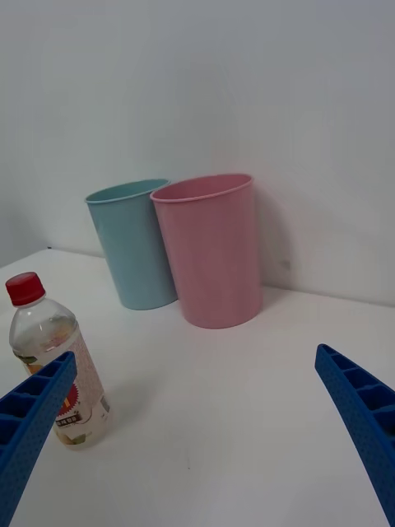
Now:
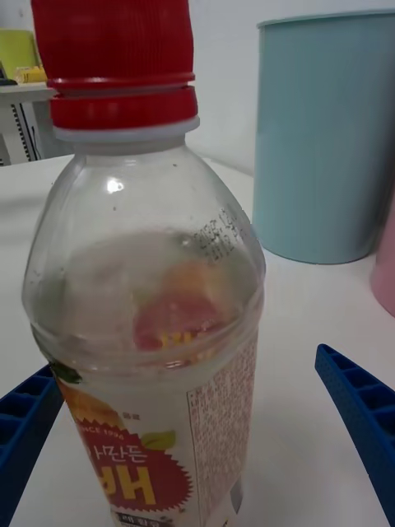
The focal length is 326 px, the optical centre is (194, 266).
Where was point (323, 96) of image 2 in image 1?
[121, 231]
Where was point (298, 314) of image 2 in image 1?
[142, 337]
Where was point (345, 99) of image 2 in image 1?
[131, 230]
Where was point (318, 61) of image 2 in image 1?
[113, 218]
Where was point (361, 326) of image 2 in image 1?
[172, 333]
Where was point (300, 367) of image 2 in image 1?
[141, 361]
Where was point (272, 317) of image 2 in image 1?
[129, 343]
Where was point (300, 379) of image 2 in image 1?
[141, 366]
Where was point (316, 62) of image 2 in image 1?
[112, 218]
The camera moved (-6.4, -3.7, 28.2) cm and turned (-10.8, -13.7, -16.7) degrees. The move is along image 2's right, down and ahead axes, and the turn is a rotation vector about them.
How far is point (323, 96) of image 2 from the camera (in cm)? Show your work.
Same point in image 1: (121, 231)
Lens distortion: small
Corrected for the turn = (121, 231) rotated by (10.8, 13.7, 16.7) degrees = (220, 160)
Disparity in x = 220 - 323 = -103 px
Pixels from centre = 220 - 194 = 26 px
Depth = (focal length × move right - pixels from centre × move ahead) / disparity = (326 × (-6.4) - 26 × 28.2) / (-103) = (-2086.4 - 733.2) / (-103) = -2819.6 / (-103) = 27.4 cm
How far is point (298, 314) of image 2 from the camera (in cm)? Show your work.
Same point in image 1: (142, 337)
Lens distortion: small
Corrected for the turn = (142, 337) rotated by (10.8, 13.7, 16.7) degrees = (211, 268)
Disparity in x = 211 - 298 = -87 px
Pixels from centre = 211 - 194 = 17 px
Depth = (focal length × move right - pixels from centre × move ahead) / disparity = (326 × (-6.4) - 17 × 28.2) / (-87) = (-2086.4 - 479.4) / (-87) = -2565.8 / (-87) = 29.5 cm
